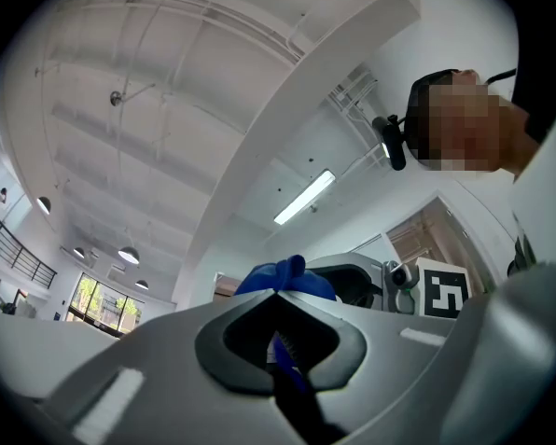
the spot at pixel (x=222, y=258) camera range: 295 cm
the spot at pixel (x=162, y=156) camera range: 211 cm
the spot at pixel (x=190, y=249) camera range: 161 cm
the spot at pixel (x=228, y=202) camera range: 108 cm
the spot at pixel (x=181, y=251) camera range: 383 cm
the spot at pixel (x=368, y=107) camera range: 149 cm
